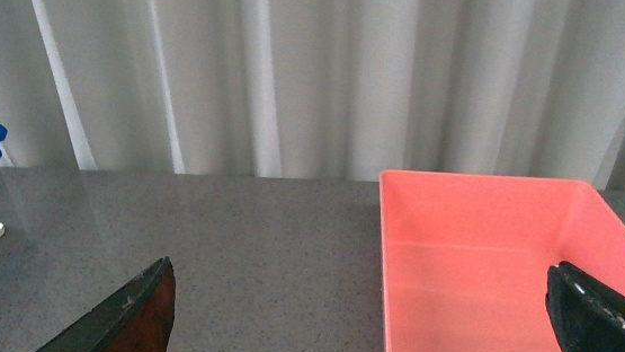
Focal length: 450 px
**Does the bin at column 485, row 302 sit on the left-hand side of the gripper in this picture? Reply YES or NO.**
NO.

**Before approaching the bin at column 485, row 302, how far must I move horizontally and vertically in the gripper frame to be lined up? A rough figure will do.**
0.17 m right, then 0.29 m down.

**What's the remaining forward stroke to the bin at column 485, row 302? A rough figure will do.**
0.27 m.

